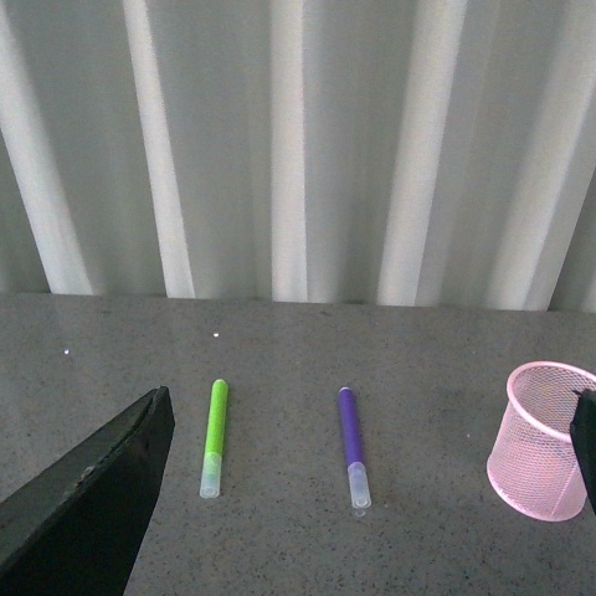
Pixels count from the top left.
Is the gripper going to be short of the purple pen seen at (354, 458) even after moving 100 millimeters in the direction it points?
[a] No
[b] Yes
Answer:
b
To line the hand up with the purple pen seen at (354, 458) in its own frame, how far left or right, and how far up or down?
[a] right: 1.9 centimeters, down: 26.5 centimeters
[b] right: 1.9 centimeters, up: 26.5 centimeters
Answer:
a
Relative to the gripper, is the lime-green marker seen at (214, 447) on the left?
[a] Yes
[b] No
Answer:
a
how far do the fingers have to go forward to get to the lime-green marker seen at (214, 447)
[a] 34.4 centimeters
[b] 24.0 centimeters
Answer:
b
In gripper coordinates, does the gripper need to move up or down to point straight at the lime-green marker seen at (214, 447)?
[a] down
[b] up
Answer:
a
